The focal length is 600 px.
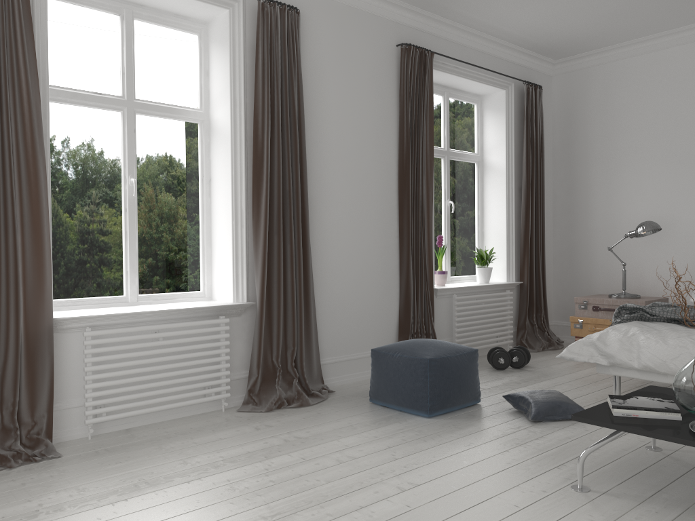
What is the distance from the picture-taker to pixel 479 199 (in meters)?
6.26

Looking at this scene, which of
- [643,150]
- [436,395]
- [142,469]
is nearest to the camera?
[142,469]

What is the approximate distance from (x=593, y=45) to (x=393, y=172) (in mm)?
2716

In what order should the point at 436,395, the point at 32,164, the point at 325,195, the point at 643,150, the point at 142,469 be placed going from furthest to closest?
the point at 643,150 → the point at 325,195 → the point at 436,395 → the point at 32,164 → the point at 142,469

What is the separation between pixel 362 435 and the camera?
10.8 ft

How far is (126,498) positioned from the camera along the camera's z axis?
8.16ft

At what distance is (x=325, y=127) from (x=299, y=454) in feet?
8.01

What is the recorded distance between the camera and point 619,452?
300 centimetres

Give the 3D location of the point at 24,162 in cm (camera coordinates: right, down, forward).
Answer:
(-163, -49, 303)

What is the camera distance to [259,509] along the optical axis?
237cm

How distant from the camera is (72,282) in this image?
3.63 meters

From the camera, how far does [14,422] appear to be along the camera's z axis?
297cm

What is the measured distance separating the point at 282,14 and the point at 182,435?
2.79 metres

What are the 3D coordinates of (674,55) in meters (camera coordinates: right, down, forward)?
(3.06, -1.91, 5.63)

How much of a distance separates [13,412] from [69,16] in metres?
2.30

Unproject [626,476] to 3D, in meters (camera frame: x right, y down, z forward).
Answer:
(1.24, 0.96, 2.68)

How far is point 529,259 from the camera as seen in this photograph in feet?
20.1

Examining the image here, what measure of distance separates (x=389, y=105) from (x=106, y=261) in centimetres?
252

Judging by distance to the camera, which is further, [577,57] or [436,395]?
[577,57]

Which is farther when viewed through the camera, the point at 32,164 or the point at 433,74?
the point at 433,74

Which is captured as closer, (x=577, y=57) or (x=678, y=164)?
(x=678, y=164)

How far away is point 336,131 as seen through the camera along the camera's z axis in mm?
4538

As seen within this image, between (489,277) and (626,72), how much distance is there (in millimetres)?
2452
